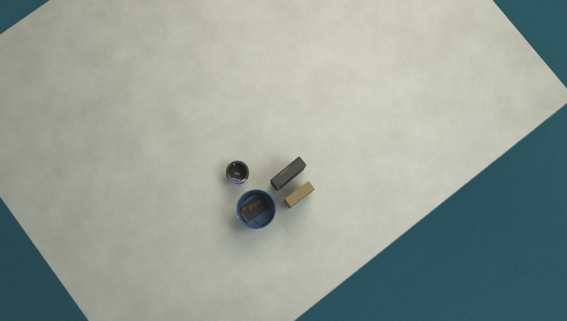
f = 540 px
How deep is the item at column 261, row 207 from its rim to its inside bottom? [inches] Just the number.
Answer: 2.0
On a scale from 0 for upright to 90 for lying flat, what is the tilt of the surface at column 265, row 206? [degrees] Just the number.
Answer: 90
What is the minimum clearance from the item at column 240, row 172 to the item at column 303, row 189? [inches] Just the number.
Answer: 3.0
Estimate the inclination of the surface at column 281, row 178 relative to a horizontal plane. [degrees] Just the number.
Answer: 0
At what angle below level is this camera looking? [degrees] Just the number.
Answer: 83
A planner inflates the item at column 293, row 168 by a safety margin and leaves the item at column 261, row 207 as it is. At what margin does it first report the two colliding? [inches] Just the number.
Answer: 0.6
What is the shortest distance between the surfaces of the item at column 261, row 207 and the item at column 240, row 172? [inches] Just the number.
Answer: 0.8
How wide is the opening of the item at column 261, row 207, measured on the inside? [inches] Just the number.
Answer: 2.6
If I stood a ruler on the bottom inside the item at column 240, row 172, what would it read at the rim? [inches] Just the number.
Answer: 1.1
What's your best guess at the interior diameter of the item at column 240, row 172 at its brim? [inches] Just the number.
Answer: 1.3
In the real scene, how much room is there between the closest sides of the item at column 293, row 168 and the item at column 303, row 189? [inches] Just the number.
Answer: 0.8
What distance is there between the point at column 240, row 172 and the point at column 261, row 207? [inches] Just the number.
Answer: 2.9
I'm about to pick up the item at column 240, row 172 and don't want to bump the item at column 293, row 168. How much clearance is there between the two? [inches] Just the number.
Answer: 1.6
